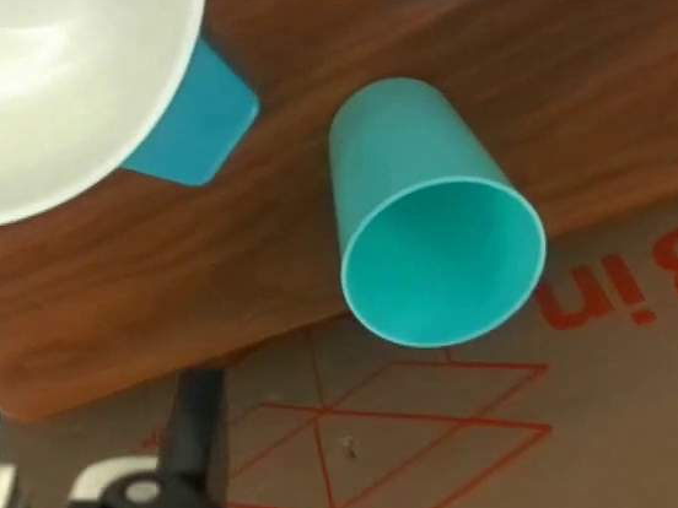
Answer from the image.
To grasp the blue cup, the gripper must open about 44 mm.
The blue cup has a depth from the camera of 240 mm.
